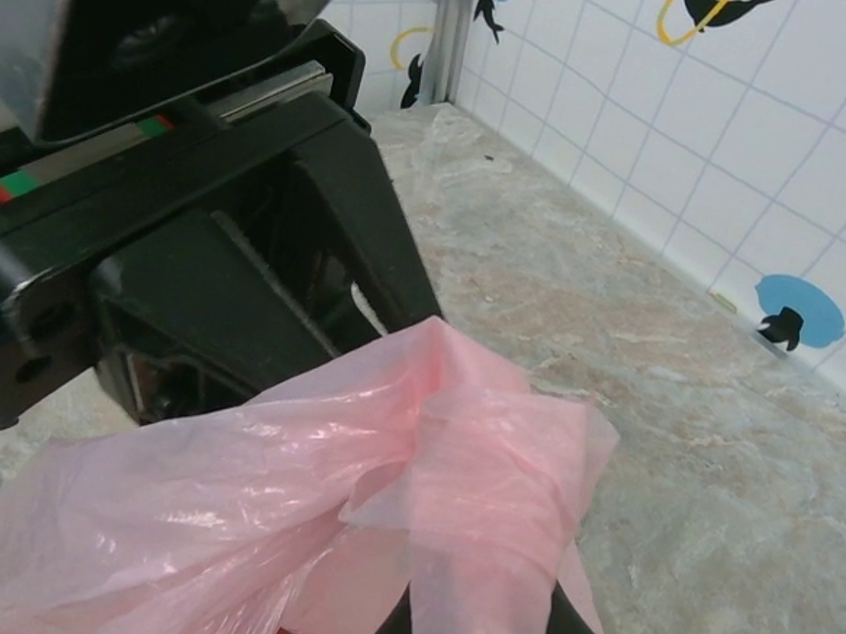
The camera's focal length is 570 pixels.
Q: how far are the fingertips from the bag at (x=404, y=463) (inches)?
=> 0.6 in.
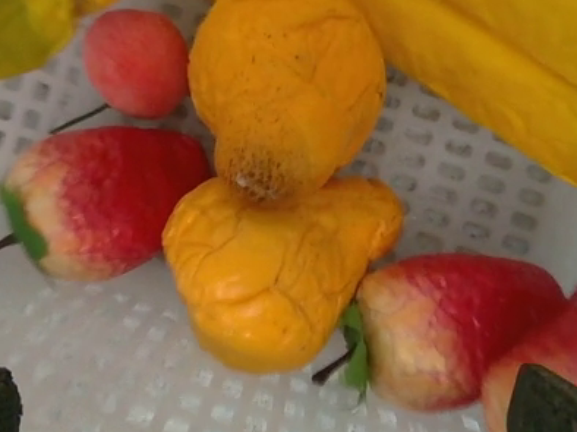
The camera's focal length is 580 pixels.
Q: how far are the fingertips from the fake fruit at (x=133, y=47)?
a: 0.8 in b: 2.8 in c: 1.5 in d: 5.3 in
=> d
